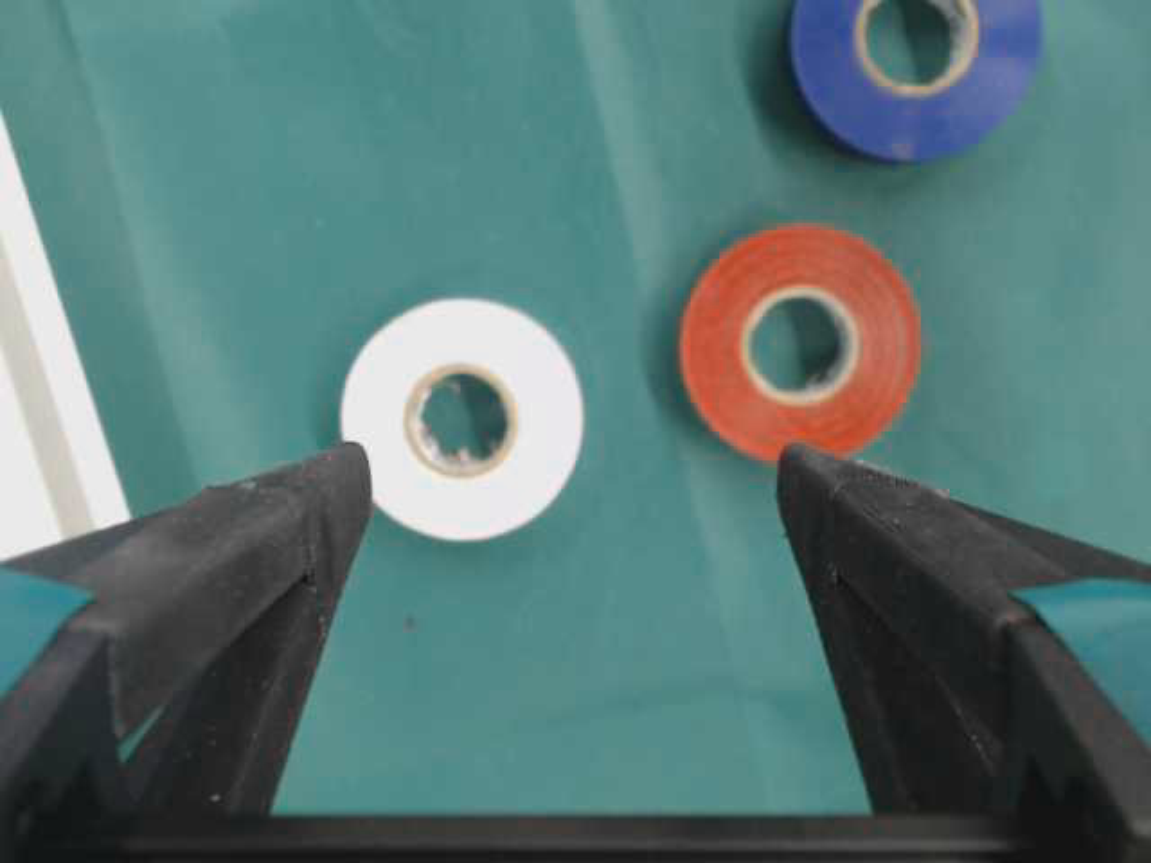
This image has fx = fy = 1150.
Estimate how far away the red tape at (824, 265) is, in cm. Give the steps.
Actual span ≈ 7.6 cm
Edges: (680, 353), (919, 330)
Apparent span = √((919 - 680)² + (353 - 330)²) = 240 px
Depth = focal length × actual span / apparent span = 1150 × 7.6 / 240 = 36.4 cm
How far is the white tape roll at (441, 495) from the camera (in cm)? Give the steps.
Actual span ≈ 7.7 cm
Edges: (413, 309), (518, 526)
Apparent span = √((518 - 413)² + (526 - 309)²) = 241 px
Depth = focal length × actual span / apparent span = 1150 × 7.7 / 241 = 36.7 cm
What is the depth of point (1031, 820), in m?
0.092
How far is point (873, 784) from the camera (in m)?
0.131
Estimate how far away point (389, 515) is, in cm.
39.0
